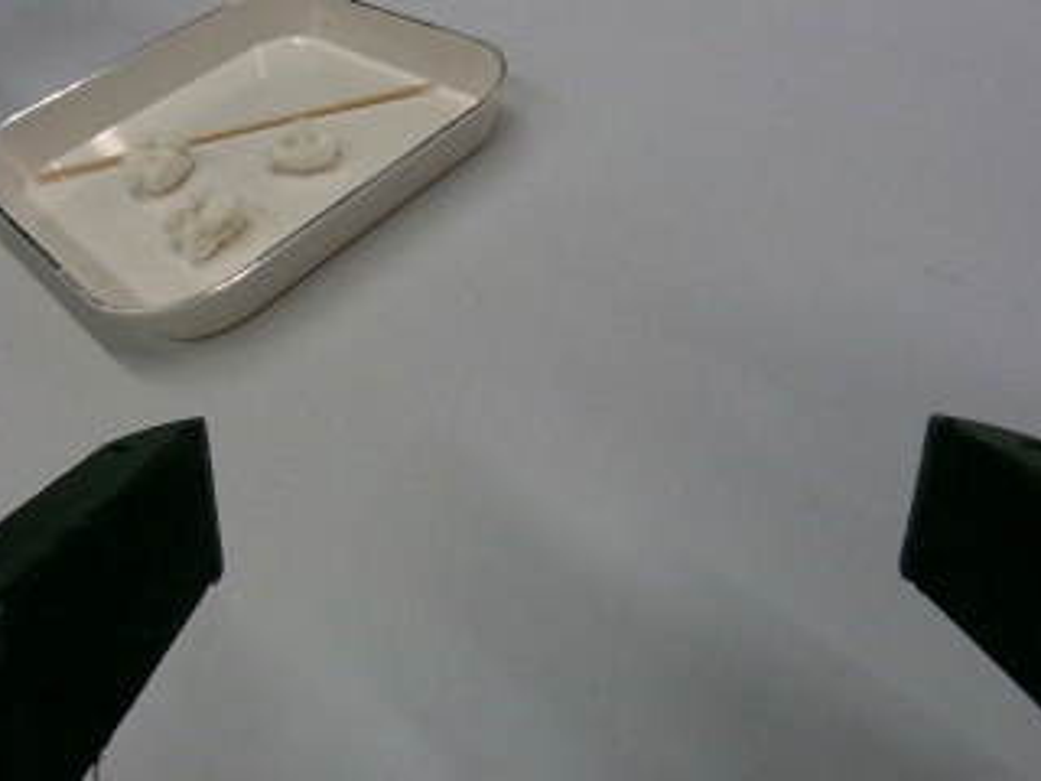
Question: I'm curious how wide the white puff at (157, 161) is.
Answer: The real width of the white puff at (157, 161) is roughly 2.1 cm.

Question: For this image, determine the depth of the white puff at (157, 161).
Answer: In camera coordinates, the white puff at (157, 161) has a depth of 23.3 cm.

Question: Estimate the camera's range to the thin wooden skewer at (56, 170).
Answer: Judging by eye, the thin wooden skewer at (56, 170) is 25.9 cm from the camera.

